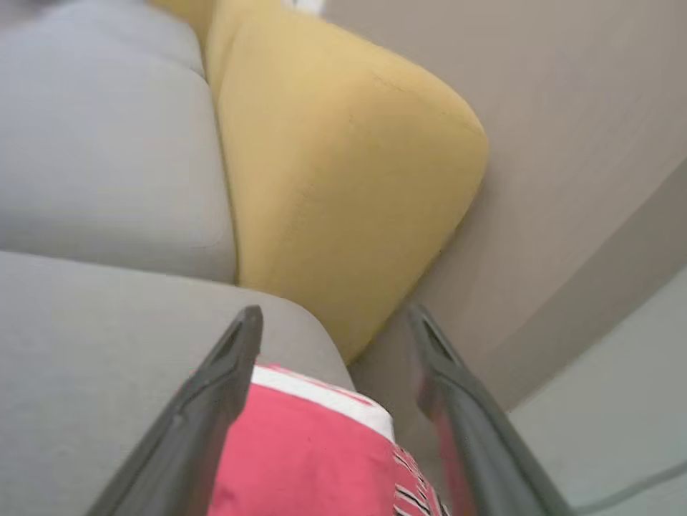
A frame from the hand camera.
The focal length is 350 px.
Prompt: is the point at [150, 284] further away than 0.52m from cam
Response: No

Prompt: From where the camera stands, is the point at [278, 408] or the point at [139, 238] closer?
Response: The point at [278, 408]

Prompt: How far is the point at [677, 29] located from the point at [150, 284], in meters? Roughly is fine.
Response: 0.69m

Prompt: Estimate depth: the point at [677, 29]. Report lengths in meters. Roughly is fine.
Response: 0.43m

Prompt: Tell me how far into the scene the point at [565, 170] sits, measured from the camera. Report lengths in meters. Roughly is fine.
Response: 0.51m

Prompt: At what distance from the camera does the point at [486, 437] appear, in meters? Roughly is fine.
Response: 0.06m

